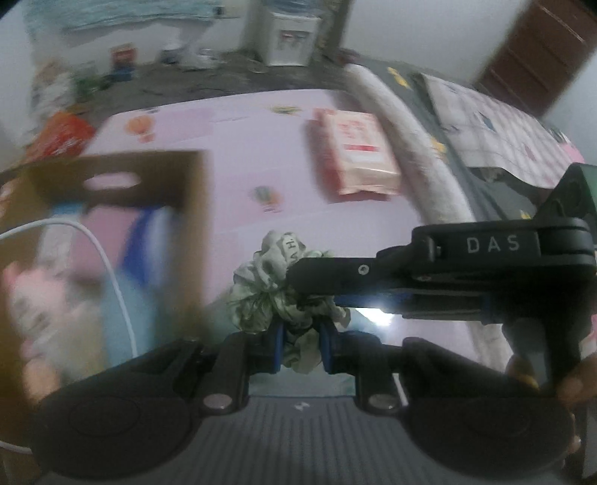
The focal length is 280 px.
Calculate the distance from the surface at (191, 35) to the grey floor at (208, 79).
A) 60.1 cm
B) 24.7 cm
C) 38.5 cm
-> C
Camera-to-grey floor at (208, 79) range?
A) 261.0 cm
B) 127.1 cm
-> B
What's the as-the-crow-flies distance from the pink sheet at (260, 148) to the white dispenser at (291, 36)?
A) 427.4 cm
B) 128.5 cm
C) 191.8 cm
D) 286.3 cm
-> B
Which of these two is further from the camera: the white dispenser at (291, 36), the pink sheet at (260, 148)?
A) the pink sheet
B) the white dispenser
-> B
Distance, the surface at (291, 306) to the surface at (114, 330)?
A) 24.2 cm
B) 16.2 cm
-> A
